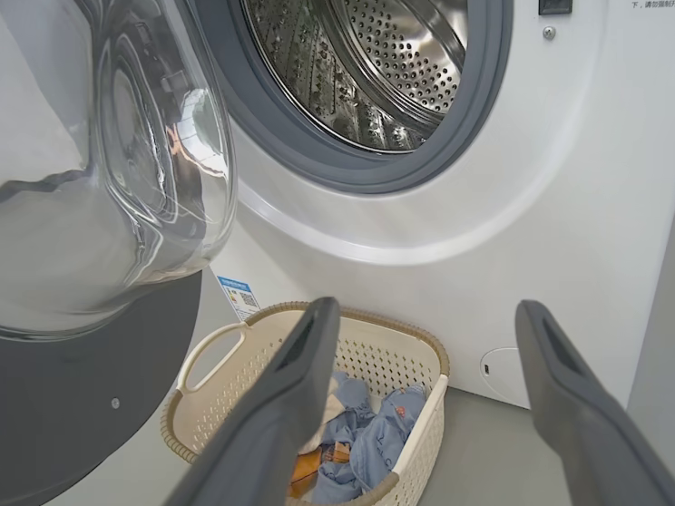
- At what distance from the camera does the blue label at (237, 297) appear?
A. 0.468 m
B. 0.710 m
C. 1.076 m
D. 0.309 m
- B
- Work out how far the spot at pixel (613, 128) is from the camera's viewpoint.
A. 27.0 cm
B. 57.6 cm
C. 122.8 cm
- A
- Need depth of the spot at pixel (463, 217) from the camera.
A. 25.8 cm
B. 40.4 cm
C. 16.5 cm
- B
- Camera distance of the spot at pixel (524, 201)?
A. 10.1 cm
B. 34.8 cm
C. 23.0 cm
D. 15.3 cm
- B
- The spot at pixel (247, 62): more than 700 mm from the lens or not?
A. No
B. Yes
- A
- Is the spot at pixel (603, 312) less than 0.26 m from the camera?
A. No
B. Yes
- A
